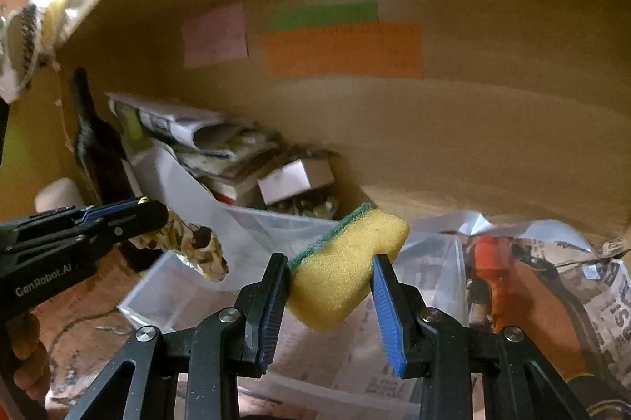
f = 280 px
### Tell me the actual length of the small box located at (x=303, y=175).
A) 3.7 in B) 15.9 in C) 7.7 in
A

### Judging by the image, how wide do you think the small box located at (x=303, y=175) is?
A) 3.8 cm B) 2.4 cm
A

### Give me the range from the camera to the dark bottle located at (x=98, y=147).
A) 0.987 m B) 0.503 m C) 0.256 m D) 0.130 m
C

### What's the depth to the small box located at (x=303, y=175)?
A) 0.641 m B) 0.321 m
B

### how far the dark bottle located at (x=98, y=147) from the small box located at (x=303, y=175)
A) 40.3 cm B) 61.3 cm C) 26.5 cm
C

